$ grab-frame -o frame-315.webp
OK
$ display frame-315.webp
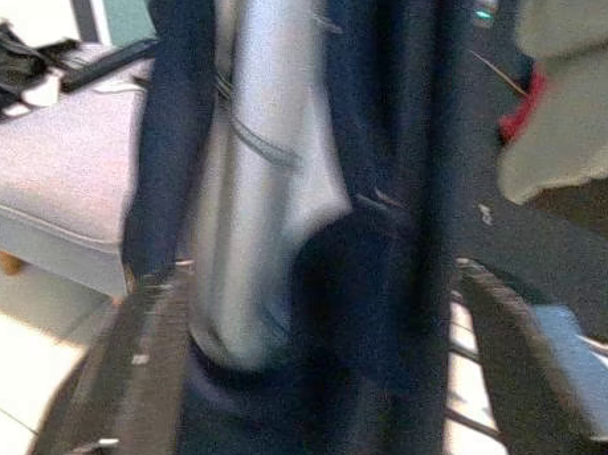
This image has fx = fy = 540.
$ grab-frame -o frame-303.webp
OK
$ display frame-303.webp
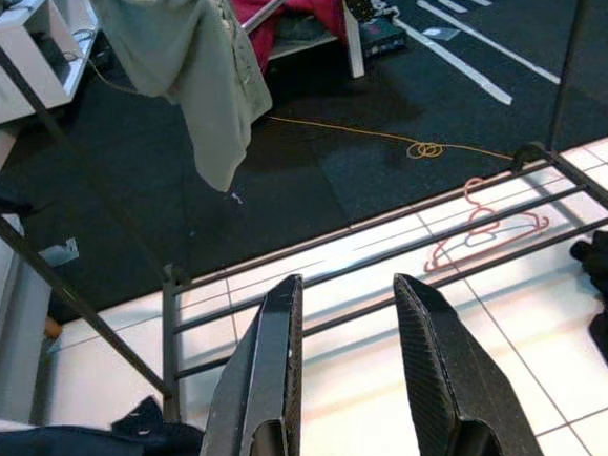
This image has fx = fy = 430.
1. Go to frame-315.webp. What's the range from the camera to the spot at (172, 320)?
3.6 inches.
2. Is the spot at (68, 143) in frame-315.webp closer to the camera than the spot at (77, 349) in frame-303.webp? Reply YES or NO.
YES.
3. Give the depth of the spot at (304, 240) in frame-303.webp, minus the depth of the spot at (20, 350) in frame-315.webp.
7.3 inches.
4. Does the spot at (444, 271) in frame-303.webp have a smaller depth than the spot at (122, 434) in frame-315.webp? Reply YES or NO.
NO.
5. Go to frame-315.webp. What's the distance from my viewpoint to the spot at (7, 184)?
32.6 inches.
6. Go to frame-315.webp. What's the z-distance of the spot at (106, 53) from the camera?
41.4 inches.
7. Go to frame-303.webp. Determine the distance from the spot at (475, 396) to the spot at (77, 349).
47.0 inches.
